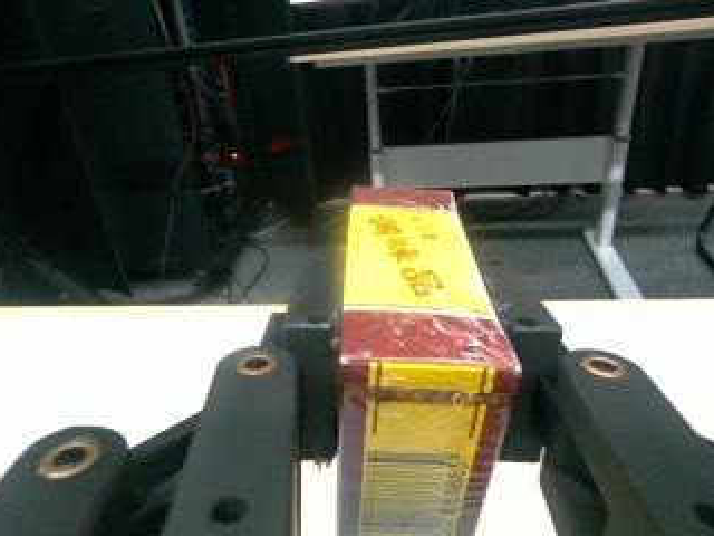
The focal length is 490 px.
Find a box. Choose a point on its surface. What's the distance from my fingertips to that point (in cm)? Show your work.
Where the fingertips would meet: pixel (390, 295), depth: about 11.2 cm
Box: pixel (429, 365), depth: about 6.1 cm
Ahead = object depth - fingertip depth = 6.1 - 11.2 = -5.1 cm
Right of the fingertips: about 0.1 cm
Down from the fingertips: about 0.6 cm
Total distance = sqrt(ahead^2 + right^2 + down^2) = sqrt((-5.1)^2 + 0.1^2 + 0.6^2) = 5.1 cm
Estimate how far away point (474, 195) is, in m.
2.251
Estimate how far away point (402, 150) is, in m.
1.675
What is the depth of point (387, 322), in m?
0.069
